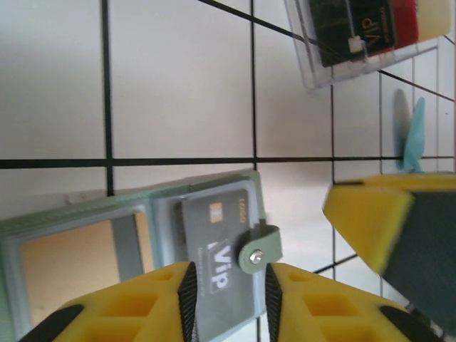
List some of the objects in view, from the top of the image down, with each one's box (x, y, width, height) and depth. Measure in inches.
1. black VIP card: [309, 0, 88, 67], 8.2 in
2. clear plastic card case: [284, 0, 166, 90], 8.8 in
3. light blue plastic object: [403, 98, 22, 75], 14.0 in
4. green card holder: [0, 170, 281, 172], 4.4 in
5. gray VIP card: [182, 190, 72, 152], 6.7 in

